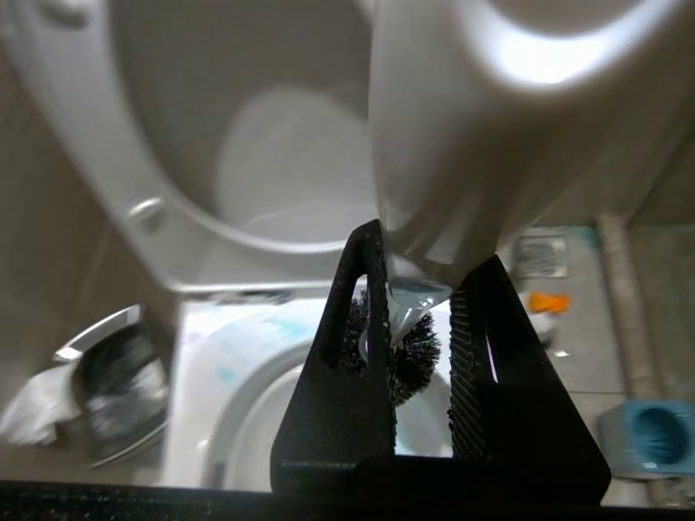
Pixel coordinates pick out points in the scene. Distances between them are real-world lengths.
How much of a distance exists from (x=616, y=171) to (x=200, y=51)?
78.3 centimetres

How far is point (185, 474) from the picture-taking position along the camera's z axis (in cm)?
50.9

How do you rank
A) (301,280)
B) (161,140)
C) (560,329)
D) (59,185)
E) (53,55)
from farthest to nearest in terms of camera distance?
(560,329) → (59,185) → (301,280) → (161,140) → (53,55)

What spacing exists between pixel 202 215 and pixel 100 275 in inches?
21.27

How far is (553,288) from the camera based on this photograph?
0.951 m

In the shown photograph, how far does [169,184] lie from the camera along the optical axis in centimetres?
40.5

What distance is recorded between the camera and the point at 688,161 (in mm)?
739

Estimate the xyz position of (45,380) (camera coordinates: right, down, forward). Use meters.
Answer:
(-0.442, 0.177, 0.700)

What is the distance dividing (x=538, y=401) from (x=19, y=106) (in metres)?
0.855

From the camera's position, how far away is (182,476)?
1.669ft

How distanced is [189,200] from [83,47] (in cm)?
14.8

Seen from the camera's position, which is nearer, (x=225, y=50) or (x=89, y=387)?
(x=225, y=50)

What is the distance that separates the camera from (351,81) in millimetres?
331

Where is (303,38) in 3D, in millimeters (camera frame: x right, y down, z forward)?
(-29, -146, 307)

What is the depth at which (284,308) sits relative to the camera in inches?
22.61

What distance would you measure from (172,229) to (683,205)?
89.8 centimetres

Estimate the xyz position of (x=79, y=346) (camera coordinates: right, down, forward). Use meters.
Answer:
(-0.415, 0.133, 0.739)

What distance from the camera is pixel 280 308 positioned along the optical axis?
57.5cm

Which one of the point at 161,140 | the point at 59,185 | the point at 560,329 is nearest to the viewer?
the point at 161,140

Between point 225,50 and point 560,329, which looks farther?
point 560,329

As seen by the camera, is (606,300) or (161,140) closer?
(161,140)

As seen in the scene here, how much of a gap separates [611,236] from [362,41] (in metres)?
0.825

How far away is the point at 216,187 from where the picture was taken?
1.429 ft
